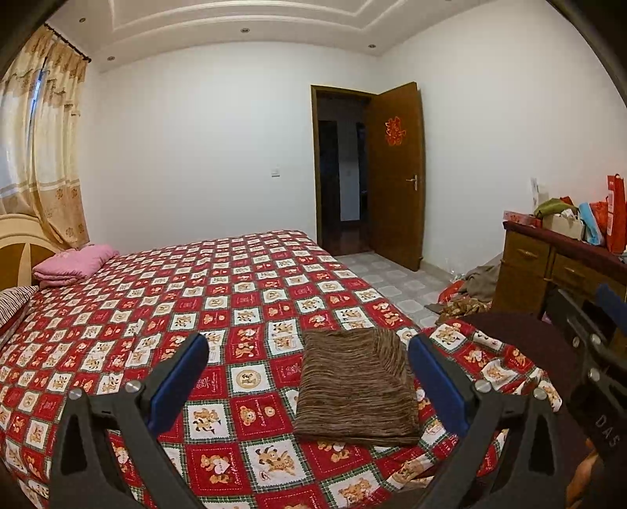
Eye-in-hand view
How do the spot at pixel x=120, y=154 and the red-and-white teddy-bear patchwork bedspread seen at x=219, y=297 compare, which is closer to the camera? The red-and-white teddy-bear patchwork bedspread seen at x=219, y=297
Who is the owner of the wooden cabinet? The photo does not show who owns the cabinet, so it is not possible to tell.
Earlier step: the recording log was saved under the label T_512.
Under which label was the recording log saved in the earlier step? T_512
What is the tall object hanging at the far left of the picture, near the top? It is a cream and tan curtain.
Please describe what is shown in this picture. The picture shows a bedroom with white walls, a bed with a red patterned cover and a folded brown cloth on it, an open brown door, and a wooden cabinet with items on top, with gripper jaws in the foreground.
